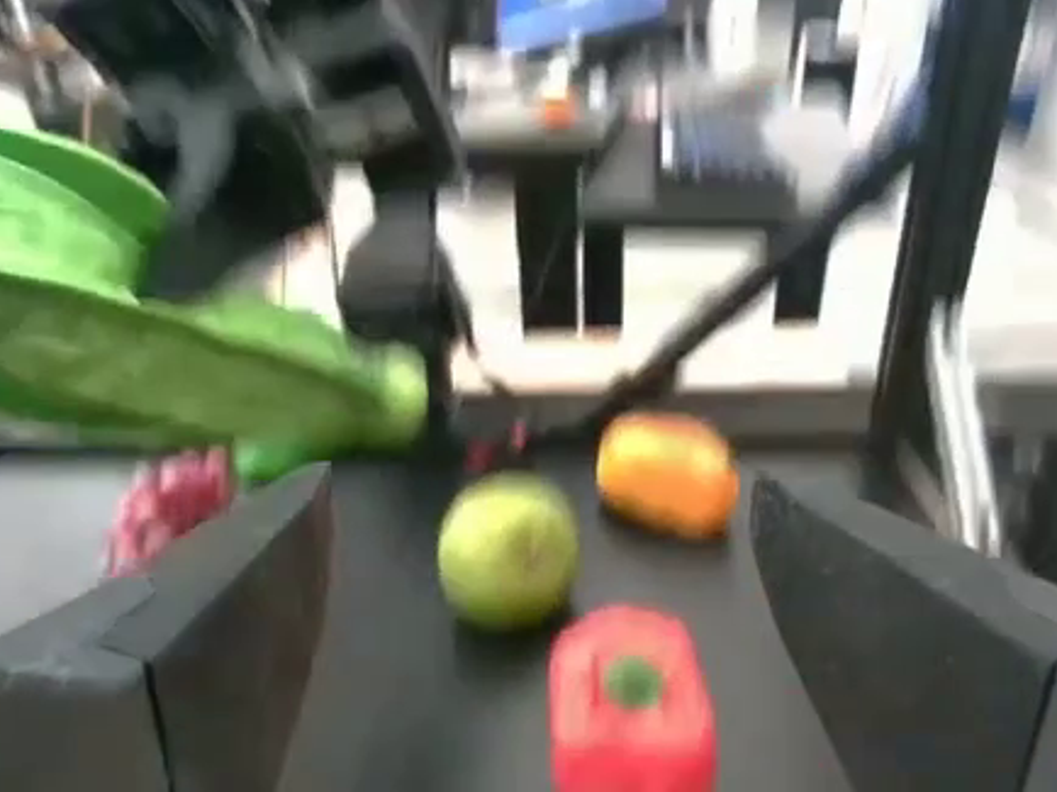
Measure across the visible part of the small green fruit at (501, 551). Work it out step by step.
Actual span ≈ 7.6 cm
Opposite edges: (439, 551), (578, 551)
Span in pixels = 578 − 439 = 139 px
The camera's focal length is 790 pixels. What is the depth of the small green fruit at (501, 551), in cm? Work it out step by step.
Distance = focal length × actual span ÷ span in pixels = 790 × 7.6 ÷ 139 = 43.2 cm
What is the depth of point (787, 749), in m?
0.364
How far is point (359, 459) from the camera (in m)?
0.601
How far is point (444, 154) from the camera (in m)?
0.282
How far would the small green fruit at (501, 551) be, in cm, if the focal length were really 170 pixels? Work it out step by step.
Distance = focal length × actual span ÷ span in pixels = 170 × 7.6 ÷ 139 = 9.3 cm
